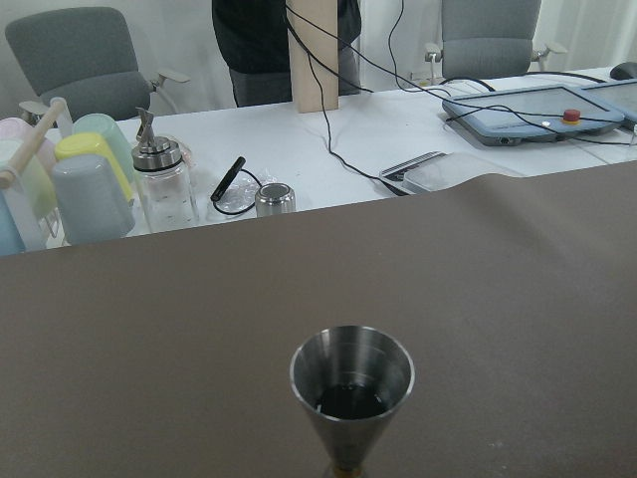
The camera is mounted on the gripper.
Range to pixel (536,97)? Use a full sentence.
The estimated depth of pixel (536,97) from the camera is 100.3 centimetres.
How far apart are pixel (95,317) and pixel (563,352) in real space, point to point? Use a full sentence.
Going straight from pixel (95,317) to pixel (563,352) covers 36.3 centimetres.
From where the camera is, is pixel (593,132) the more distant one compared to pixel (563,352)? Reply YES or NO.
YES
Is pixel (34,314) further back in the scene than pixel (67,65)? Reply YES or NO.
NO
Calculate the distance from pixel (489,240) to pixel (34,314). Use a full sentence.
A string stretched from pixel (489,240) to pixel (34,314) would measure 41.3 centimetres.
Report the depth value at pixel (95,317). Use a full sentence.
Pixel (95,317) sits 38.0 centimetres from the camera.
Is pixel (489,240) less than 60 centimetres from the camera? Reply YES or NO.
YES
